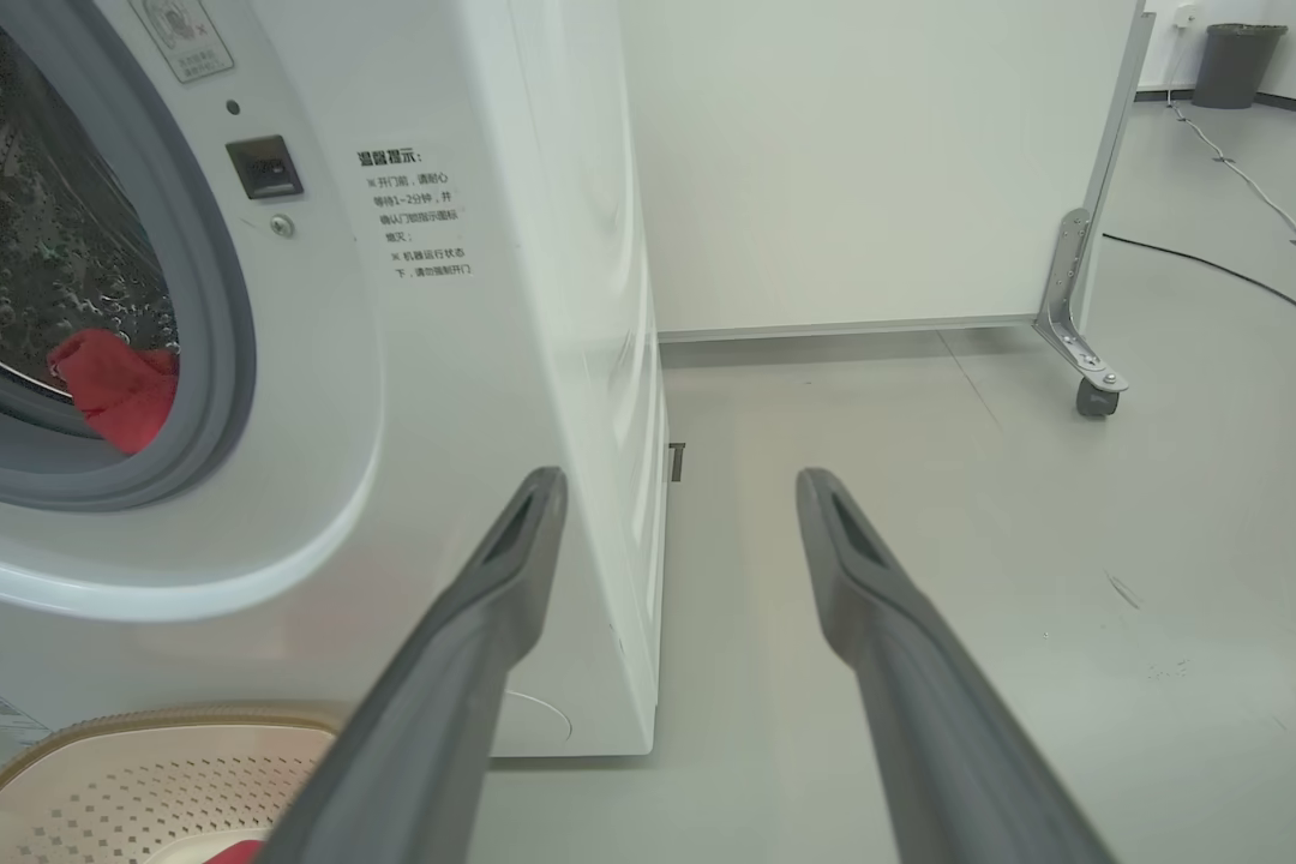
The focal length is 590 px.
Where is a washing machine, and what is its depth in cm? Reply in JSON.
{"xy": [303, 190], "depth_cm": 22.4}
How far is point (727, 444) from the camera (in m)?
0.828
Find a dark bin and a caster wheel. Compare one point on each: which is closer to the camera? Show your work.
Dark bin: pixel (1241, 43), depth ≈ 194.3 cm
Caster wheel: pixel (1097, 400), depth ≈ 76.1 cm
Compare the depths: 76.1 < 194.3
Closer to the camera: caster wheel
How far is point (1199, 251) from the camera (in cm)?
115.4
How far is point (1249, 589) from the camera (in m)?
0.554
